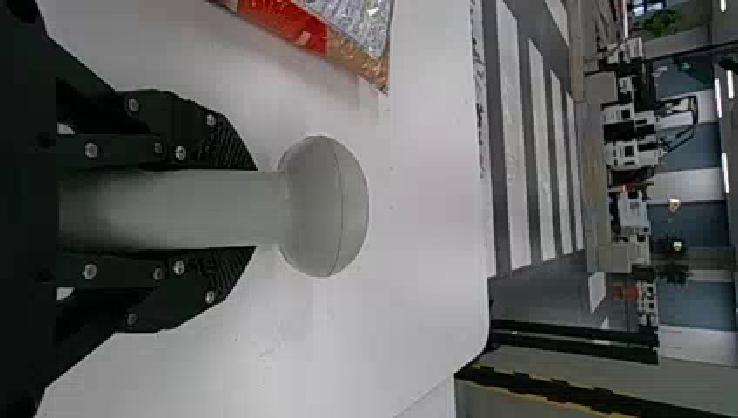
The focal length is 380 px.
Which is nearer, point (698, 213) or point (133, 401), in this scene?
point (133, 401)

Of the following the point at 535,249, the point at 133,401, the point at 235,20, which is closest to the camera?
the point at 133,401

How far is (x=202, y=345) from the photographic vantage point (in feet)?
0.651

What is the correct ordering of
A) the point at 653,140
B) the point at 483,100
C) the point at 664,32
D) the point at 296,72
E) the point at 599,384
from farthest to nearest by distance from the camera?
the point at 664,32 → the point at 653,140 → the point at 483,100 → the point at 599,384 → the point at 296,72

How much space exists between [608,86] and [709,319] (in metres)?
9.641

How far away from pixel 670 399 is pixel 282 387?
2.259 m

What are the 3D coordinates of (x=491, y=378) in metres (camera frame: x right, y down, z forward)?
(0.399, 0.587, 1.287)

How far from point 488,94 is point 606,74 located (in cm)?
416.7

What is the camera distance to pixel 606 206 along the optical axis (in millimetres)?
6804

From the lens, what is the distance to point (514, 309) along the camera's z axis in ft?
9.454

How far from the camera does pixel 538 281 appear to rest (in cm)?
350.1

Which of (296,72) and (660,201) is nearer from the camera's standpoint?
(296,72)

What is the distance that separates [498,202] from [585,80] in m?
4.272

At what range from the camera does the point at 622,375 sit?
2036 mm

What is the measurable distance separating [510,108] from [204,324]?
10.894 ft

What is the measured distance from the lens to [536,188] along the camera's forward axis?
11.919 feet

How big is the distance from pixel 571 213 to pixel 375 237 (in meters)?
5.359

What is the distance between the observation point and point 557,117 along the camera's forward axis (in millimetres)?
4652

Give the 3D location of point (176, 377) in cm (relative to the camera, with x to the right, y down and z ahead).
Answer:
(-9.9, 8.5, 18.7)

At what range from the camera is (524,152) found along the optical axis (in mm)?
3389

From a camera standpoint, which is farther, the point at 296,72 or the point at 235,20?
the point at 296,72

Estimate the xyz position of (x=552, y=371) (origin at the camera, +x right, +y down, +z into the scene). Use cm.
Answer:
(97.8, 90.6, 206.7)

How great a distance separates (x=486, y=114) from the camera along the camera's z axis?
2.696 metres
